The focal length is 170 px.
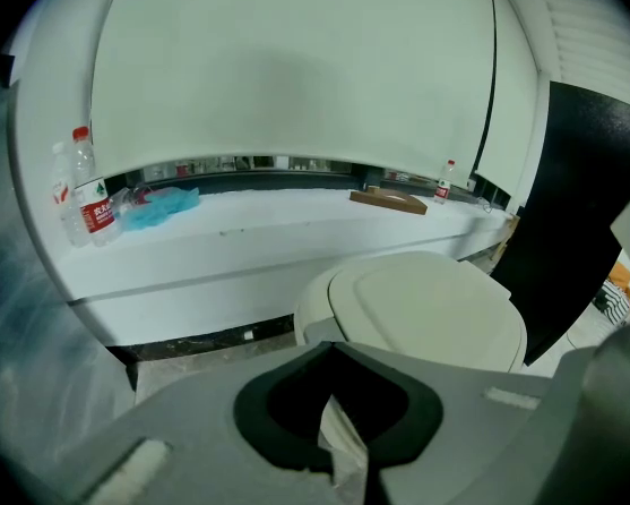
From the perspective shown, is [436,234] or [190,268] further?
[436,234]

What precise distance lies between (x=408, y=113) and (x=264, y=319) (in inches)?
32.26

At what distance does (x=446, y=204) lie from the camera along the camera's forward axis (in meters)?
0.735

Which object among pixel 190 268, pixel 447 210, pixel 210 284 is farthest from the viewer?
pixel 447 210

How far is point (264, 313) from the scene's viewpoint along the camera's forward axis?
0.408 m

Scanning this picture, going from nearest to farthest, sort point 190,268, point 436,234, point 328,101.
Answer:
1. point 190,268
2. point 328,101
3. point 436,234

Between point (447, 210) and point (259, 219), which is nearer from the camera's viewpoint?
point (259, 219)

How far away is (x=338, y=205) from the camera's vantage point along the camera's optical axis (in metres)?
0.442

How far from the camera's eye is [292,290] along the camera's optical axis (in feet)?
1.329

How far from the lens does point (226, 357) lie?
1.320 feet

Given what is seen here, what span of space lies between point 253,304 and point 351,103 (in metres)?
0.604

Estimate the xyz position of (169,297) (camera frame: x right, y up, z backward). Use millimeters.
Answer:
(-302, -89, -289)

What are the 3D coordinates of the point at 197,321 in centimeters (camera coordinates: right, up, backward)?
(-27.9, -15.8, -34.4)

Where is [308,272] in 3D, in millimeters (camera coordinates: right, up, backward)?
(-16, -46, -395)

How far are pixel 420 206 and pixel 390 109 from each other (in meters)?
0.344

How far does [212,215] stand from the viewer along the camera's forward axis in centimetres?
32.5

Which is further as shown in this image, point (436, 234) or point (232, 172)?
point (436, 234)

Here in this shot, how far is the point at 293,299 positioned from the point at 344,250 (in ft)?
0.583

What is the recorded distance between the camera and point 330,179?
0.585m

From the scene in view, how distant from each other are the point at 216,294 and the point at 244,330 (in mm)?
145

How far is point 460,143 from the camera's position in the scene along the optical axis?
61.4cm

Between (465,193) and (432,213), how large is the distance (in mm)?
951

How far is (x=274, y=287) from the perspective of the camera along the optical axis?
0.380 meters
